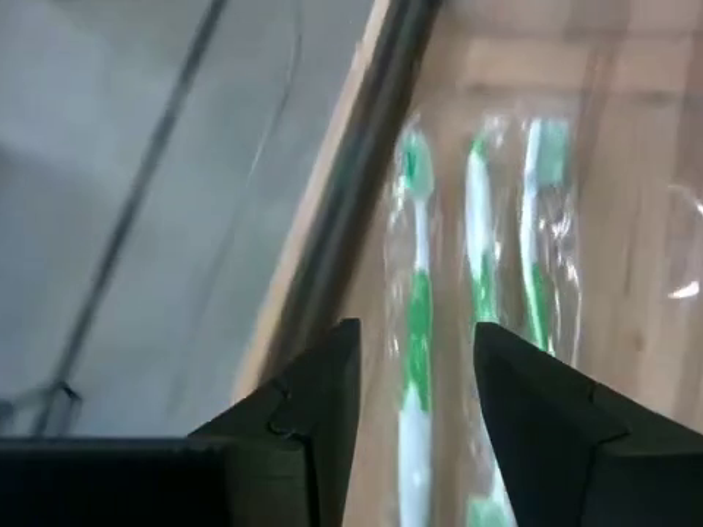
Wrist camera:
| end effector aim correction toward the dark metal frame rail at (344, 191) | left by 1.1 in; up by 0.4 in |
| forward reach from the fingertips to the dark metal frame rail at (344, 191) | 5.3 in |
